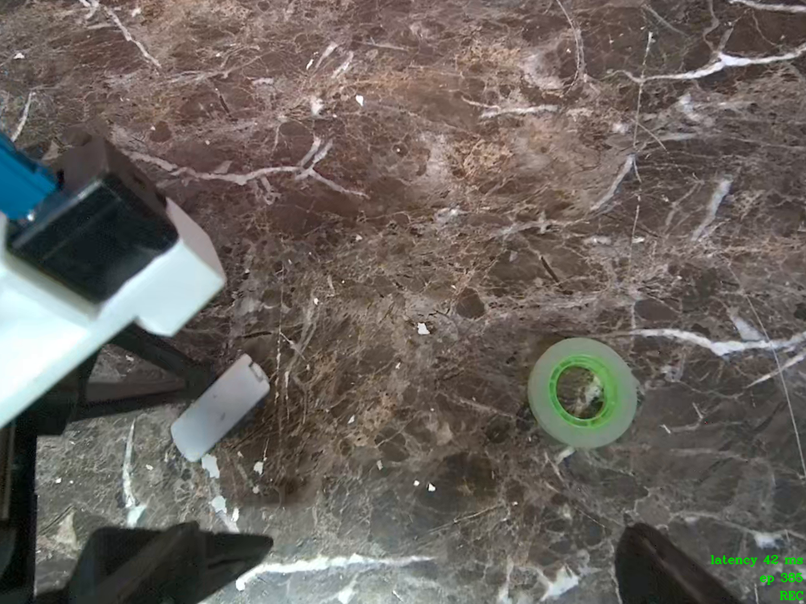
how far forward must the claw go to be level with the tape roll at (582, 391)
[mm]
109 mm.
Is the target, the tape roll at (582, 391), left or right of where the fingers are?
Right.
